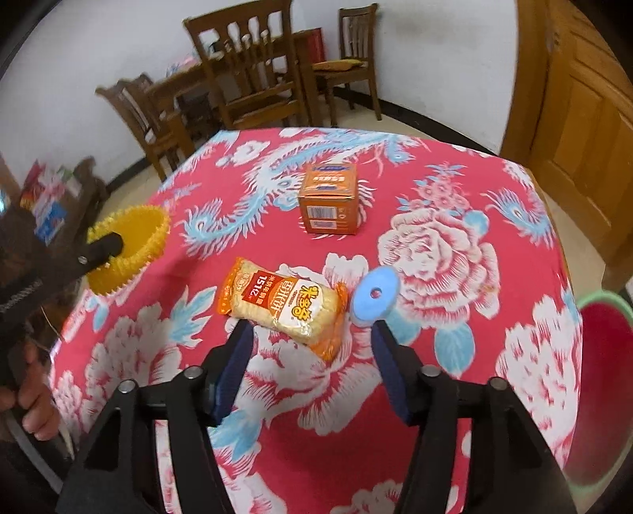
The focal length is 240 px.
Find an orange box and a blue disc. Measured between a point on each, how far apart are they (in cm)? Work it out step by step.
Orange box: pixel (328, 193), depth ≈ 17.8 cm
Blue disc: pixel (374, 297), depth ≈ 16.8 cm
Difference in the image plane ≈ 8.3 cm
Depth difference = 17.8 - 16.8 = 1.0 cm
Distance = √(difference in the image plane² + depth difference²) = √(8.3² + 1.0²) = 8.4 cm
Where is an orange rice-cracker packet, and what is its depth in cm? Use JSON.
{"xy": [304, 309], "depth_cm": 15.0}
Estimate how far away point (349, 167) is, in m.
0.196
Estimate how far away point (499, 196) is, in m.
0.210
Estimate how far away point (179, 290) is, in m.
0.204
